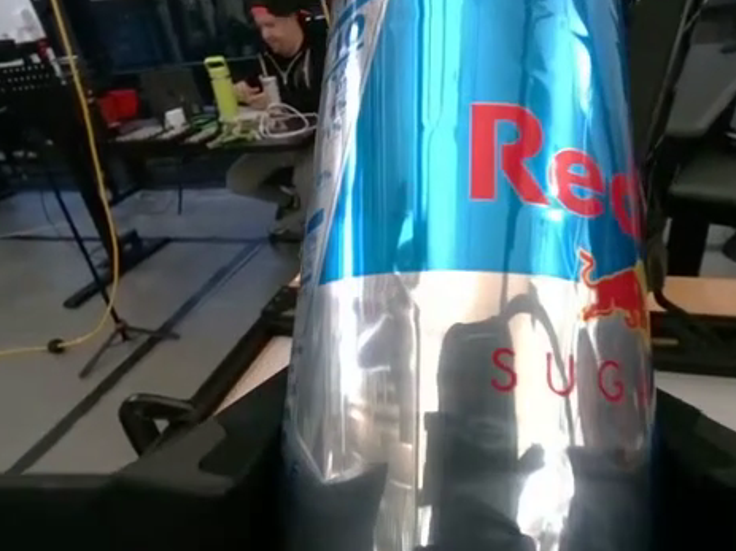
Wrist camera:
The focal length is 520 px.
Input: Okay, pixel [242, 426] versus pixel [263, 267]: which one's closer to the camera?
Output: pixel [242, 426]
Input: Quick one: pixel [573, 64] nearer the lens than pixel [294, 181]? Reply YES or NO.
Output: YES
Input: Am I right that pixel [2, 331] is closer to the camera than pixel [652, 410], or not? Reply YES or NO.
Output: NO
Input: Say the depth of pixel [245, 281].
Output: 2.58 m
